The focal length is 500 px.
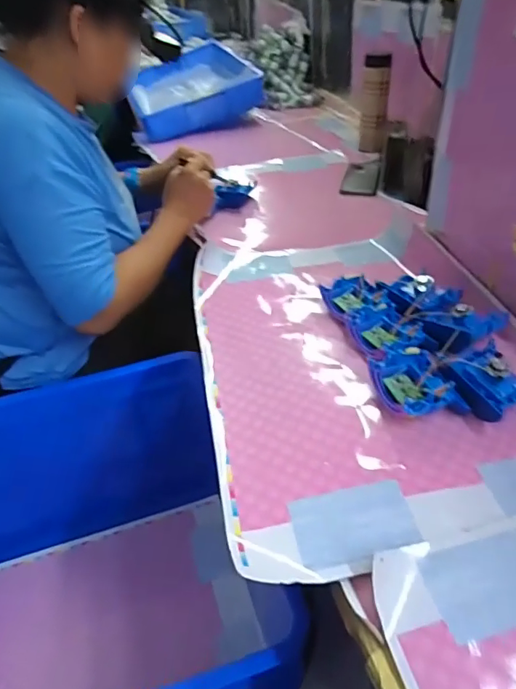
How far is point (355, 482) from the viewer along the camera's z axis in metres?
0.491

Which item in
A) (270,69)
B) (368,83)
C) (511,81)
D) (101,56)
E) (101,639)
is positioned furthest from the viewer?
(270,69)

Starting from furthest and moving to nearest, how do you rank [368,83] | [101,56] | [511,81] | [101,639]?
[368,83]
[101,639]
[101,56]
[511,81]

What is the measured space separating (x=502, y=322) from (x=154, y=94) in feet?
5.023

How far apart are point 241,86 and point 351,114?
1.276 ft

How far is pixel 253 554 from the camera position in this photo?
43.3 cm

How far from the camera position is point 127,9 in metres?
0.761

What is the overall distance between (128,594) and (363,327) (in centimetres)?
63.6

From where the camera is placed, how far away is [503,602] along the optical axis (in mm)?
393

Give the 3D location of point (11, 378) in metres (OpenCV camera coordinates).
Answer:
(-0.449, 0.062, 0.916)

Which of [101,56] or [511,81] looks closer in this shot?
[511,81]

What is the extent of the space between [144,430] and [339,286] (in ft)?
1.478

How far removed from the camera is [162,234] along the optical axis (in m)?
0.831

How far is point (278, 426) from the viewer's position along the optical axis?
0.550m

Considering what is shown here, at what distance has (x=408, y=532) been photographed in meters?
0.449

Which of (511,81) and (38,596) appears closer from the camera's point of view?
(511,81)

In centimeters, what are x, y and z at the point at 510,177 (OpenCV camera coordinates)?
(29.8, -19.7, 58.0)

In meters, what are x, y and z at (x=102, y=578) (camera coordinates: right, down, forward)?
(-0.278, 0.420, 0.911)

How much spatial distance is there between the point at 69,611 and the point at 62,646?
0.052 meters

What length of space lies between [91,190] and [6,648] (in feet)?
2.448

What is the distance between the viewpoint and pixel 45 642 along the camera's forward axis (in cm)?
84.4

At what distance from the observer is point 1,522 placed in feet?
2.904

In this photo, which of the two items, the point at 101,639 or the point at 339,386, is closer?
the point at 339,386
